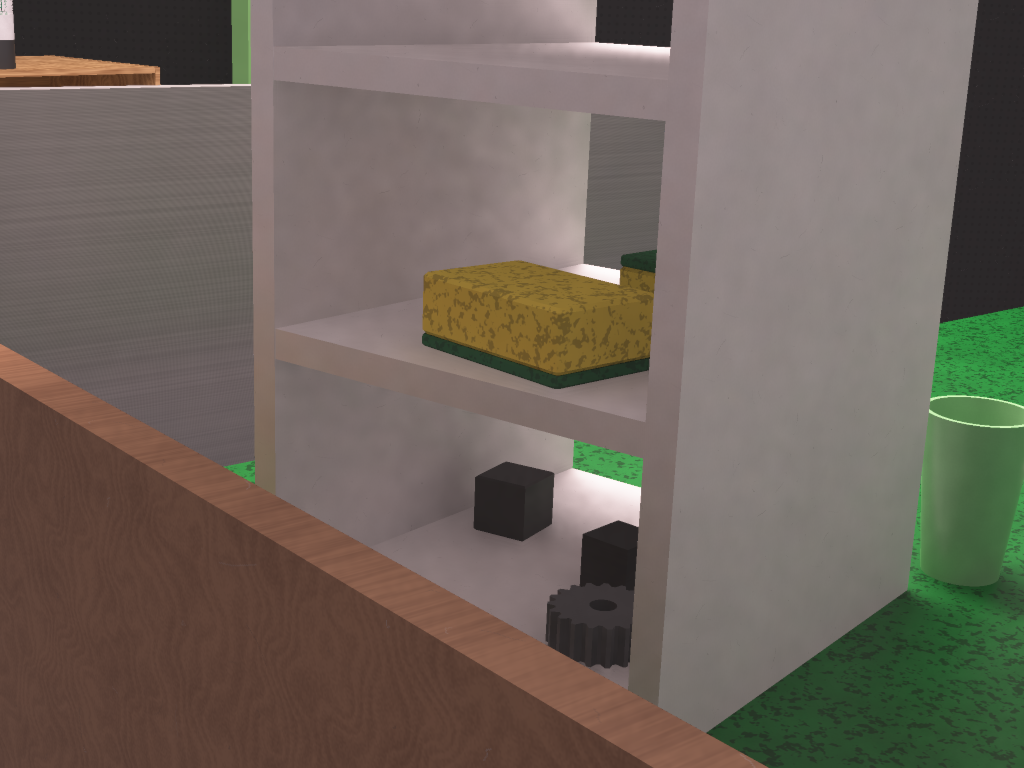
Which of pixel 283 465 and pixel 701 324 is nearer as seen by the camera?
pixel 701 324

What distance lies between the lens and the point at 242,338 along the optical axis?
4.010 feet

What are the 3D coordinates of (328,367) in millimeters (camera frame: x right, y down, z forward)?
(-91, -8, 717)

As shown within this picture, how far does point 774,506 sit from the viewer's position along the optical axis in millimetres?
678

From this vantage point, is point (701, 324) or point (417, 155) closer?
point (701, 324)

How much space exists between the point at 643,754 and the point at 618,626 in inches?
15.08

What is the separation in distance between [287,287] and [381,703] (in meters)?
0.384

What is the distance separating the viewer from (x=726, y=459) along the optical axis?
0.631 m

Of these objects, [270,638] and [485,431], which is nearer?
[270,638]

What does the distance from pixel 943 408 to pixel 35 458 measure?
1.777 feet

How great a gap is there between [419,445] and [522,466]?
67mm

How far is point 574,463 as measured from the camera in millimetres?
1036

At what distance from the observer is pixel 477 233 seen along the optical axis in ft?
2.785

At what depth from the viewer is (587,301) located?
2.146 feet

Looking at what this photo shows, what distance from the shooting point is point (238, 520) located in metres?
0.434

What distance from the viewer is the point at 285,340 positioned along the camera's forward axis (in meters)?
0.734

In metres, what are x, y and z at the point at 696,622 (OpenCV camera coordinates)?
(0.081, 0.105, 0.640)
